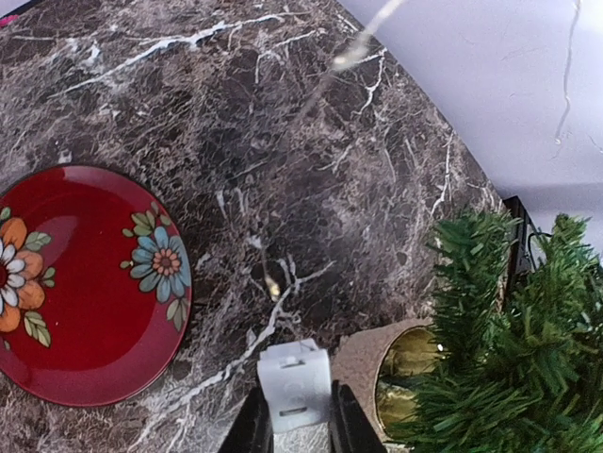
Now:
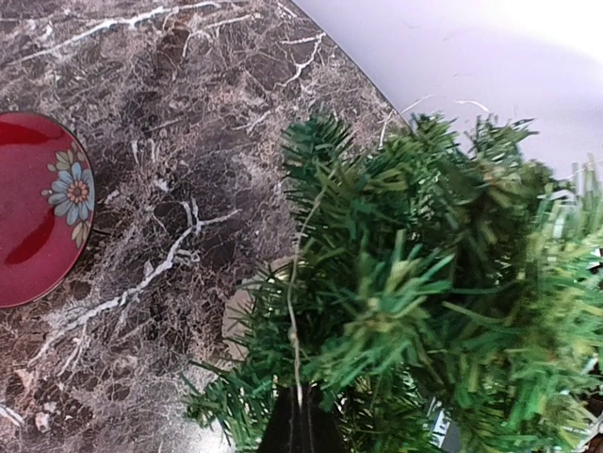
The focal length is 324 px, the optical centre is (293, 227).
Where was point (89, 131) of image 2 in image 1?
[165, 182]
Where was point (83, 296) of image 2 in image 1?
[183, 375]
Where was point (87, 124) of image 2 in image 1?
[160, 172]
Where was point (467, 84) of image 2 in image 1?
[524, 104]
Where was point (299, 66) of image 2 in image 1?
[369, 89]
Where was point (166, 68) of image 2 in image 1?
[240, 98]
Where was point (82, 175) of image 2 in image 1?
[170, 242]
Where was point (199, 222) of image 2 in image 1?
[297, 280]
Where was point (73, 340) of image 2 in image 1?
[177, 421]
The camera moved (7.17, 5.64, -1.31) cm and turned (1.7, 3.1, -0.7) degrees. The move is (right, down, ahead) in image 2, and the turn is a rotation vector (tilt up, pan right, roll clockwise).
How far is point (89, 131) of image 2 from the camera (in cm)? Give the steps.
Match in image 1: (165, 182)
Lens distortion: too large to triangulate
Depth by eye ≈ 23.9 cm
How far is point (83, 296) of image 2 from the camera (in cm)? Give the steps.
Match in image 1: (183, 375)
Lens distortion: too large to triangulate
Depth by eye ≈ 20.8 cm
